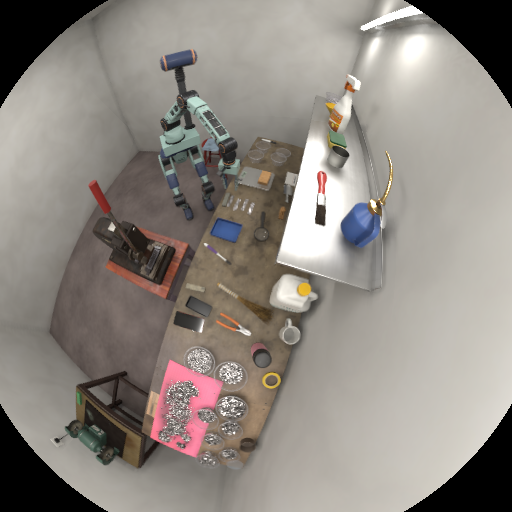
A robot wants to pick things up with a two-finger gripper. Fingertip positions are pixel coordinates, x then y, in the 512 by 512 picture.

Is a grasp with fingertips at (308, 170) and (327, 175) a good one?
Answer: No

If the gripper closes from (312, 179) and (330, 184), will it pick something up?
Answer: No

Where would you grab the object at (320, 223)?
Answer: [[312, 194], [328, 199]]

